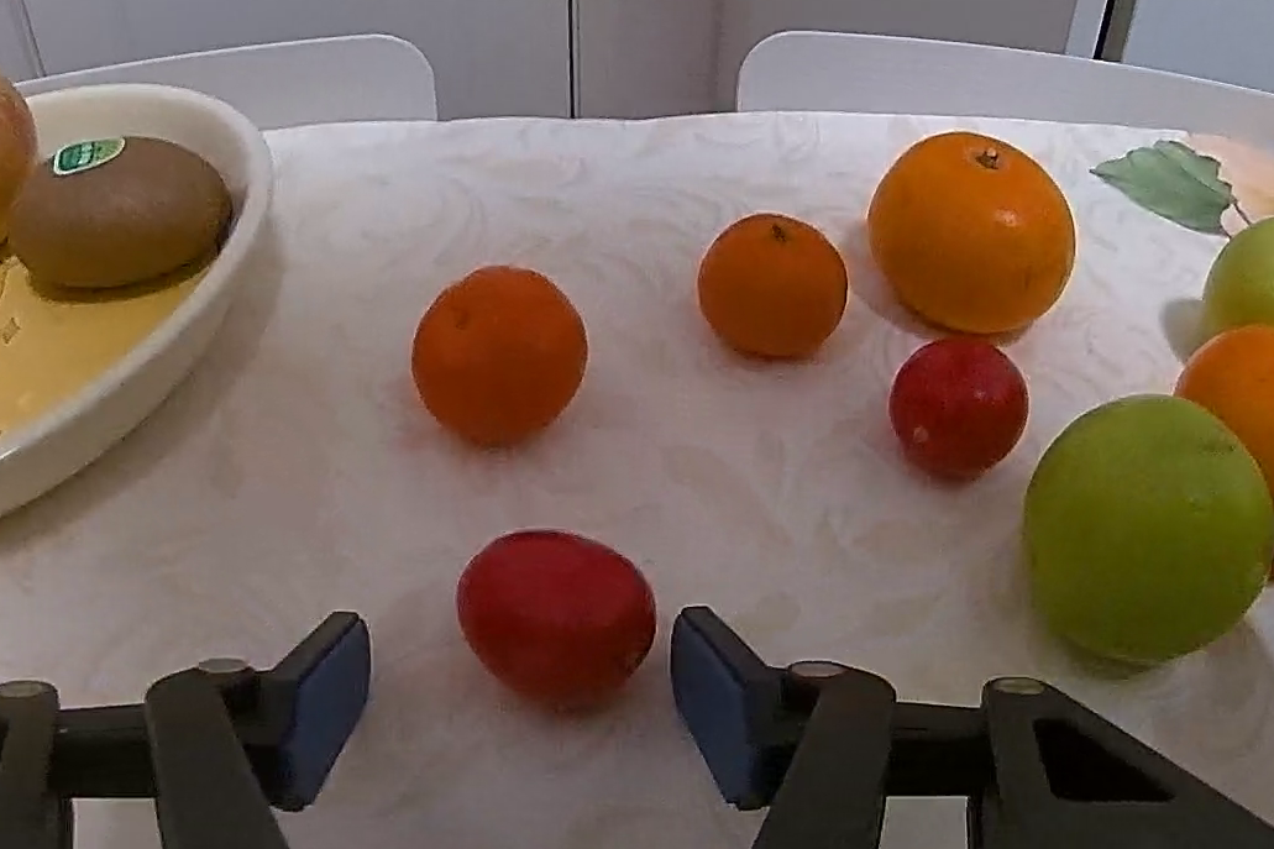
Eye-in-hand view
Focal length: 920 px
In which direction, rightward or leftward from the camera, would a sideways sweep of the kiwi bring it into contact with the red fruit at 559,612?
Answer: rightward
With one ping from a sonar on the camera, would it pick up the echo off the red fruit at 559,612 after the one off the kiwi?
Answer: no
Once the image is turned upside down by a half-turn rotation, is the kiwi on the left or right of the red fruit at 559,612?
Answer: right
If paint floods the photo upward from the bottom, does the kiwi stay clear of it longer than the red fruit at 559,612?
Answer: yes
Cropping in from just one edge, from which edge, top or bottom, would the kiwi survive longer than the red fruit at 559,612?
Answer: bottom
